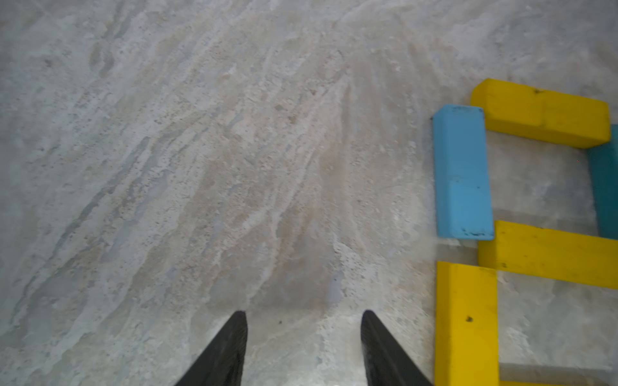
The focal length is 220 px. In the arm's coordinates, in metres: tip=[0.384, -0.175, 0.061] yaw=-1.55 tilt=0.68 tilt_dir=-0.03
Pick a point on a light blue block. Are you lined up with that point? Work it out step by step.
Light blue block: pixel (464, 212)
Where the gripper would land if it went straight down: (301, 294)
Offset right in the picture ≈ 0.105 m
Offset up in the picture ≈ 0.050 m
Picture right, in the arm's axes = (cos(yaw), sin(yaw)) = (cos(-1.55), sin(-1.55)) = (0.021, -1.000)
Picture up, in the arm's axes = (-sin(yaw), cos(yaw)) = (1.000, 0.021)
Move = offset right * picture right + offset up * picture up = 0.105 * (0.021, -1.000) + 0.050 * (1.000, 0.021) = (0.052, -0.104) m
Goal = tip + move = (0.384, -0.175) + (0.052, -0.104) = (0.436, -0.279) m
Distance to move = sqrt(0.052^2 + (-0.104)^2) = 0.116 m
Lined up (within 0.02 m)? 0.116 >= 0.02, so no
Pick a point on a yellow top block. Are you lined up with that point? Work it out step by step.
Yellow top block: pixel (526, 111)
Where the gripper would land if it went straight down: (301, 294)
Offset right in the picture ≈ 0.158 m
Offset up in the picture ≈ 0.117 m
Picture right, in the arm's axes = (cos(yaw), sin(yaw)) = (cos(-1.55), sin(-1.55)) = (0.021, -1.000)
Picture up, in the arm's axes = (-sin(yaw), cos(yaw)) = (1.000, 0.021)
Move = offset right * picture right + offset up * picture up = 0.158 * (0.021, -1.000) + 0.117 * (1.000, 0.021) = (0.120, -0.156) m
Goal = tip + move = (0.384, -0.175) + (0.120, -0.156) = (0.504, -0.331) m
Distance to move = sqrt(0.120^2 + (-0.156)^2) = 0.197 m
Lined up (within 0.02 m)? 0.197 >= 0.02, so no
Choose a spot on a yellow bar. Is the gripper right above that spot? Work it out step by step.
Yellow bar: pixel (466, 312)
Where the gripper would land if it went straight down: (301, 294)
Offset right in the picture ≈ 0.100 m
Offset up in the picture ≈ -0.007 m
Picture right, in the arm's axes = (cos(yaw), sin(yaw)) = (cos(-1.55), sin(-1.55)) = (0.021, -1.000)
Picture up, in the arm's axes = (-sin(yaw), cos(yaw)) = (1.000, 0.021)
Move = offset right * picture right + offset up * picture up = 0.100 * (0.021, -1.000) + (-0.007) * (1.000, 0.021) = (-0.005, -0.100) m
Goal = tip + move = (0.384, -0.175) + (-0.005, -0.100) = (0.379, -0.275) m
Distance to move = sqrt((-0.005)^2 + (-0.100)^2) = 0.100 m
Lined up (within 0.02 m)? 0.100 >= 0.02, so no
